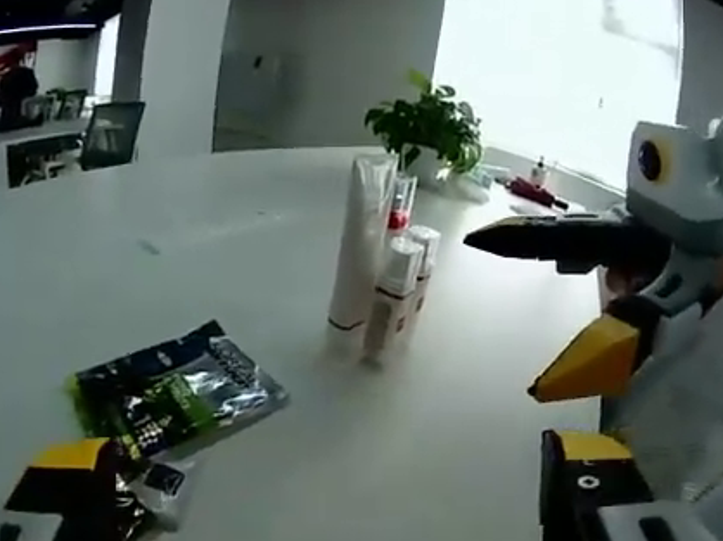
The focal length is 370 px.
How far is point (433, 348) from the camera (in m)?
0.37
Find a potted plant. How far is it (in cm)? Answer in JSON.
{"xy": [429, 125], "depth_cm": 101.0}
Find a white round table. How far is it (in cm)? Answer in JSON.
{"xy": [82, 253], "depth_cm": 43.5}
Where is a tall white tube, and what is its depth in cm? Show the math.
Pixel: (362, 241)
Opposite edges: (341, 239), (382, 245)
Span in pixels = sqrt((382 - 341)^2 + (245 - 239)^2) = 41 px
True span ≈ 3.5 cm
Distance from the camera = focal length * true span / span in pixels = 370 * 3.5 / 41 = 31.6 cm
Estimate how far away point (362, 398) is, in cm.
29.5
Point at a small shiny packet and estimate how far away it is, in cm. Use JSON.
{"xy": [159, 488], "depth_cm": 18.6}
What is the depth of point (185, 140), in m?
2.75
